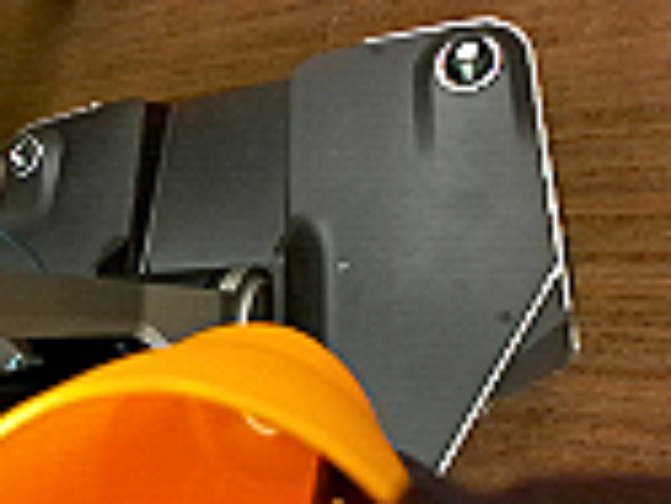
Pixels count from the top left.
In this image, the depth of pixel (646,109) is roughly 53.3cm.
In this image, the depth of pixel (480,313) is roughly 40.8cm.
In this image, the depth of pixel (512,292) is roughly 40.6cm.
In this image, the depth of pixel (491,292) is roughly 41.1cm.
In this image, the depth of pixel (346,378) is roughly 13.3cm.
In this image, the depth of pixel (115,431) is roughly 12.6cm.
